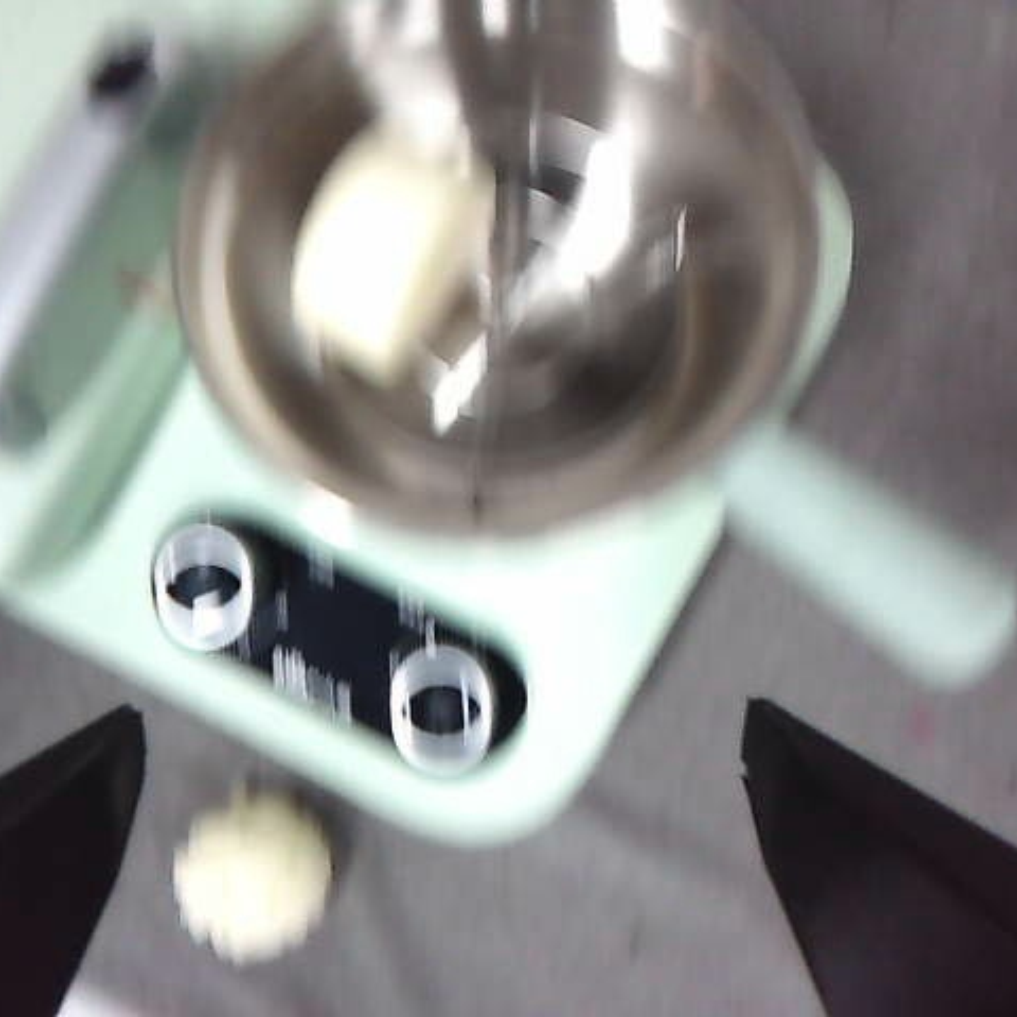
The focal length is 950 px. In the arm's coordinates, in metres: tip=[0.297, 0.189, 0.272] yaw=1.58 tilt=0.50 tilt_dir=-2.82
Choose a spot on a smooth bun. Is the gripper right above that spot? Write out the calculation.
Smooth bun: at (386, 242)
Where the gripper would land: (535, 656)
Error right in the image ≈ -0.033 m
Error up in the image ≈ 0.107 m
Image right, in the arm's axes = (cos(yaw), sin(yaw)) = (cos(1.58), sin(1.58)) = (-0.009, 1.000)
Image up, in the arm's axes = (-sin(yaw), cos(yaw)) = (-1.000, -0.009)
Move = error right × image right + error up × image up = -0.033 × (-0.009, 1.000) + 0.107 × (-1.000, -0.009) = (-0.107, -0.034) m
Goal = tip + move = (0.297, 0.189) + (-0.107, -0.034) = (0.190, 0.155) m
Distance to move = √((-0.107)² + (-0.034)²) = 0.112 m
Lined up (within 0.02 m)? 0.112 ≥ 0.02, so no
